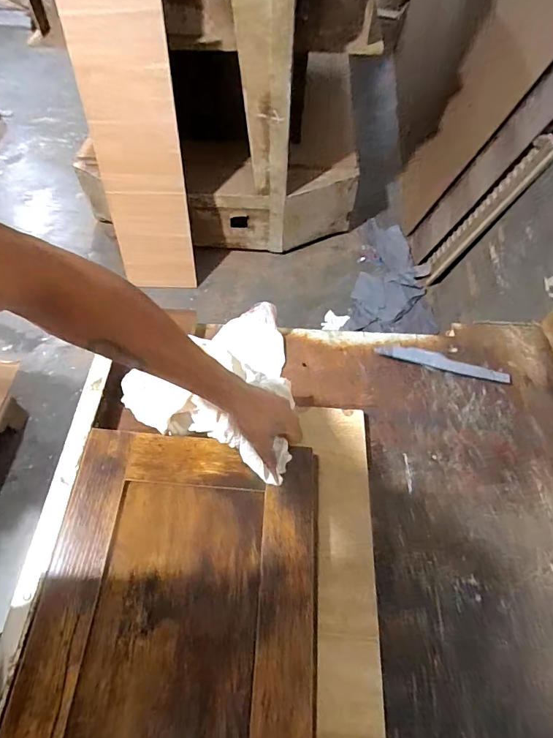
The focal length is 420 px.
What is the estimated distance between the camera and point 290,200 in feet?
5.855

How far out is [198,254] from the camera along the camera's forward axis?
199.0 cm

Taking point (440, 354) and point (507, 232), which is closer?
point (440, 354)

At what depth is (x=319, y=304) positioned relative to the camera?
1.781 m

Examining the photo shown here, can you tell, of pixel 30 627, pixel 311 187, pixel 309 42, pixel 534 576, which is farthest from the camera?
pixel 311 187

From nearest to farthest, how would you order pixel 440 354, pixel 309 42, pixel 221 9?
pixel 440 354 < pixel 221 9 < pixel 309 42

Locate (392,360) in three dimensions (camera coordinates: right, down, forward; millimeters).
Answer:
(187, -14, 691)

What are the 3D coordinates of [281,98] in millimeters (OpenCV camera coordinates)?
(13, -916, 1426)

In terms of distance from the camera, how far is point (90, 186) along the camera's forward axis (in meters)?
1.854

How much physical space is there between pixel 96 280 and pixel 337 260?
1.699 meters

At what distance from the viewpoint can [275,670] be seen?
1.404ft

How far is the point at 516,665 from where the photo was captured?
1.582 ft

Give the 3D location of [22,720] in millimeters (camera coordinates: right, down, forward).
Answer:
(-249, 342, 390)

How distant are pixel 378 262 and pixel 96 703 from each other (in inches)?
73.44

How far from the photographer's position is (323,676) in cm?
45.8

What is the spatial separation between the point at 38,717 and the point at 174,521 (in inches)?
8.60

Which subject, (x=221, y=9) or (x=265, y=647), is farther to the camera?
(x=221, y=9)

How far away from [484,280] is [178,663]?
1.584 metres

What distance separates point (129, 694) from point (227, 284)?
1.640 meters

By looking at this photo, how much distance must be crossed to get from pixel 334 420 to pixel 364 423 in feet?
0.158

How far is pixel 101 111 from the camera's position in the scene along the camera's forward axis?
4.583 ft

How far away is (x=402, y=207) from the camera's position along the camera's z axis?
7.037 feet

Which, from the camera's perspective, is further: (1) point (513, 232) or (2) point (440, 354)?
(1) point (513, 232)
